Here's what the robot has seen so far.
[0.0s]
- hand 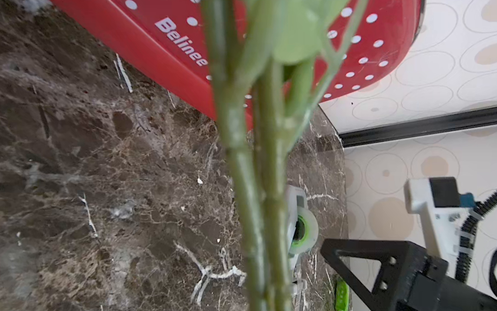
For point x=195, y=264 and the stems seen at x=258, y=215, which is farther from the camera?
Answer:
Comparing point x=195, y=264 with the stems seen at x=258, y=215, the object at greater depth is point x=195, y=264.
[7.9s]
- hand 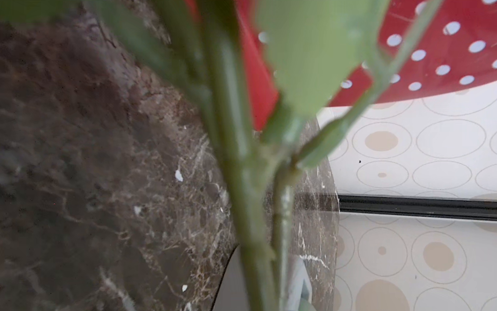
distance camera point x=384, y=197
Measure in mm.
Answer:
The distance from the camera to point x=384, y=197 is 698 mm.
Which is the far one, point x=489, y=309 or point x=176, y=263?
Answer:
Of the pair point x=489, y=309 and point x=176, y=263, the one farther out is point x=489, y=309.
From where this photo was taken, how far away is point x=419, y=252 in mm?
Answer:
The camera is separated from point x=419, y=252 by 637 mm.
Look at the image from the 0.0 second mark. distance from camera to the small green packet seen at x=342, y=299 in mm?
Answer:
Seen from the camera, the small green packet seen at x=342, y=299 lies at a depth of 552 mm.
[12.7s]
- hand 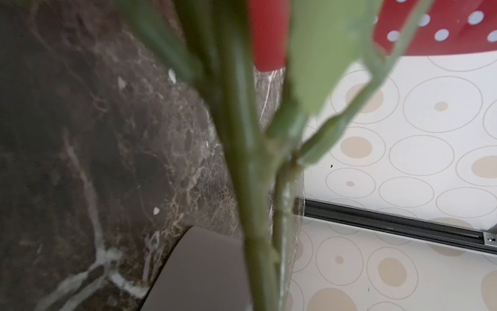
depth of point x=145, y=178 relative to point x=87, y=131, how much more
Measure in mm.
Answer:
Depth-wise, point x=145, y=178 exceeds point x=87, y=131 by 30 mm.
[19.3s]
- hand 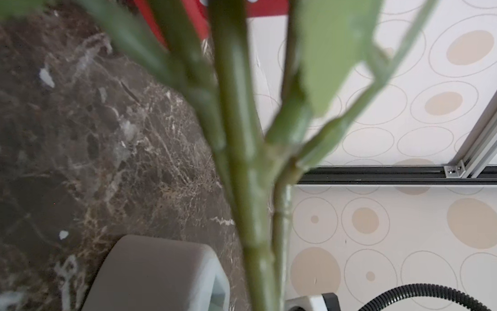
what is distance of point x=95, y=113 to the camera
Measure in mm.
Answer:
Looking through the camera, point x=95, y=113 is about 146 mm away.
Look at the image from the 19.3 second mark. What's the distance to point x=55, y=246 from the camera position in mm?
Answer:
The camera is separated from point x=55, y=246 by 123 mm.
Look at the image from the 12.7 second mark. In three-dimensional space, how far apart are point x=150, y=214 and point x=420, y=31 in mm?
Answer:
Point x=150, y=214 and point x=420, y=31 are 153 mm apart.
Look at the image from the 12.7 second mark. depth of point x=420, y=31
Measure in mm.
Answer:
Looking through the camera, point x=420, y=31 is about 147 mm away.
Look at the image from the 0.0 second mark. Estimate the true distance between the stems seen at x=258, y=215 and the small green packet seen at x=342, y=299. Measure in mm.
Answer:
A string stretched from the stems seen at x=258, y=215 to the small green packet seen at x=342, y=299 would measure 570 mm.
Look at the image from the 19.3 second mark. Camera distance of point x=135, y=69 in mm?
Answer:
The range from the camera to point x=135, y=69 is 176 mm.
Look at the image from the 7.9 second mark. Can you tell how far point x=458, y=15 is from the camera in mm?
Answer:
Point x=458, y=15 has a depth from the camera of 121 mm.
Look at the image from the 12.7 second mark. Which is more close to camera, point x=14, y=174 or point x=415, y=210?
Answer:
When point x=14, y=174 and point x=415, y=210 are compared by distance to the camera, the closer is point x=14, y=174.
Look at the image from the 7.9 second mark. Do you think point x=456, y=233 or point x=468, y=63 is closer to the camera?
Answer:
The nearer to the camera, of point x=456, y=233 and point x=468, y=63, is point x=468, y=63.
